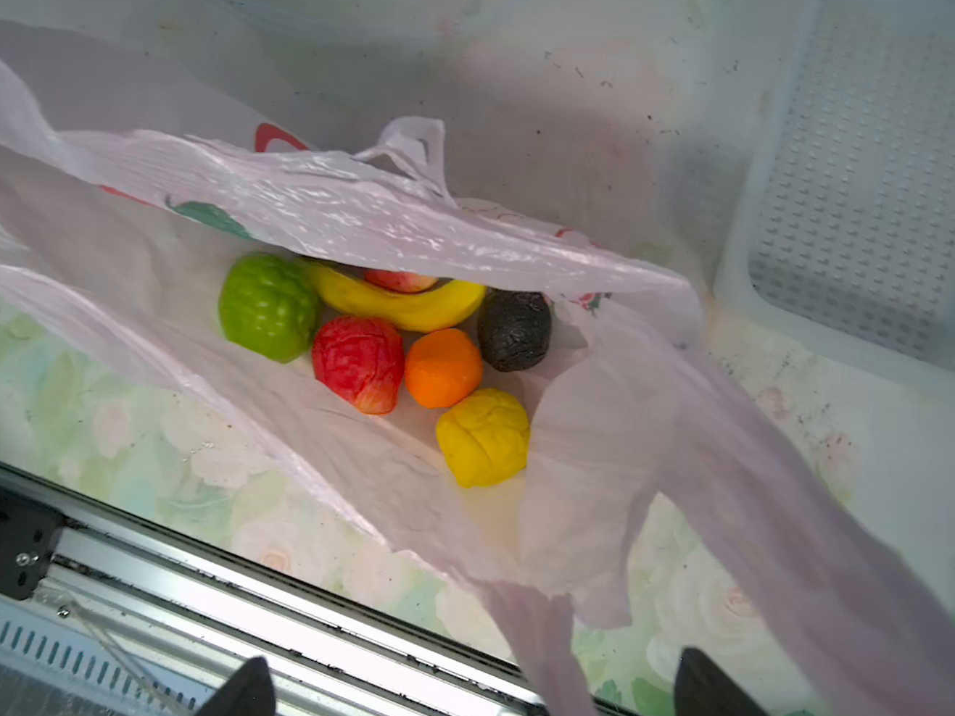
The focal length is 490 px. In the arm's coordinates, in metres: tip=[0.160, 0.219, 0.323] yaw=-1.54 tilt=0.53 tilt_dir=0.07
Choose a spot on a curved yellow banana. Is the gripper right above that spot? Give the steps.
Curved yellow banana: at (434, 310)
Going straight down, the gripper lands at: (472, 485)
Error right in the picture ≈ -0.026 m
Error up in the picture ≈ 0.122 m
Picture right, in the arm's axes = (cos(yaw), sin(yaw)) = (cos(-1.54), sin(-1.54)) = (0.031, -1.000)
Picture up, in the arm's axes = (-sin(yaw), cos(yaw)) = (1.000, 0.031)
Move = error right × picture right + error up × picture up = -0.026 × (0.031, -1.000) + 0.122 × (1.000, 0.031) = (0.121, 0.030) m
Target = tip + move = (0.160, 0.219) + (0.121, 0.030) = (0.281, 0.249) m
Length of the move = √(0.121² + 0.030²) = 0.125 m
Lined up (within 0.02 m)? 0.125 ≥ 0.02, so no
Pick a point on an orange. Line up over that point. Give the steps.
Orange: at (444, 367)
Going straight down, the gripper lands at: (472, 485)
Error right in the picture ≈ -0.019 m
Error up in the picture ≈ 0.083 m
Picture right, in the arm's axes = (cos(yaw), sin(yaw)) = (cos(-1.54), sin(-1.54)) = (0.031, -1.000)
Picture up, in the arm's axes = (-sin(yaw), cos(yaw)) = (1.000, 0.031)
Move = error right × picture right + error up × picture up = -0.019 × (0.031, -1.000) + 0.083 × (1.000, 0.031) = (0.082, 0.022) m
Target = tip + move = (0.160, 0.219) + (0.082, 0.022) = (0.242, 0.241) m
Length of the move = √(0.082² + 0.022²) = 0.085 m
Already lined up (within 0.02 m)? 0.085 ≥ 0.02, so no
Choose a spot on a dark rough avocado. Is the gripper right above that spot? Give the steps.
Dark rough avocado: at (516, 316)
Going straight down, the gripper lands at: (472, 485)
Error right in the picture ≈ 0.031 m
Error up in the picture ≈ 0.117 m
Picture right, in the arm's axes = (cos(yaw), sin(yaw)) = (cos(-1.54), sin(-1.54)) = (0.031, -1.000)
Picture up, in the arm's axes = (-sin(yaw), cos(yaw)) = (1.000, 0.031)
Move = error right × picture right + error up × picture up = 0.031 × (0.031, -1.000) + 0.117 × (1.000, 0.031) = (0.118, -0.027) m
Target = tip + move = (0.160, 0.219) + (0.118, -0.027) = (0.278, 0.192) m
Length of the move = √(0.118² + (-0.027)²) = 0.121 m
Lined up (within 0.02 m)? 0.121 ≥ 0.02, so no
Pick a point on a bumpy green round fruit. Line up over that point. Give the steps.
Bumpy green round fruit: at (270, 304)
Going straight down, the gripper lands at: (472, 485)
Error right in the picture ≈ -0.133 m
Error up in the picture ≈ 0.120 m
Picture right, in the arm's axes = (cos(yaw), sin(yaw)) = (cos(-1.54), sin(-1.54)) = (0.031, -1.000)
Picture up, in the arm's axes = (-sin(yaw), cos(yaw)) = (1.000, 0.031)
Move = error right × picture right + error up × picture up = -0.133 × (0.031, -1.000) + 0.120 × (1.000, 0.031) = (0.116, 0.137) m
Target = tip + move = (0.160, 0.219) + (0.116, 0.137) = (0.276, 0.356) m
Length of the move = √(0.116² + 0.137²) = 0.180 m
Already lined up (within 0.02 m)? 0.180 ≥ 0.02, so no
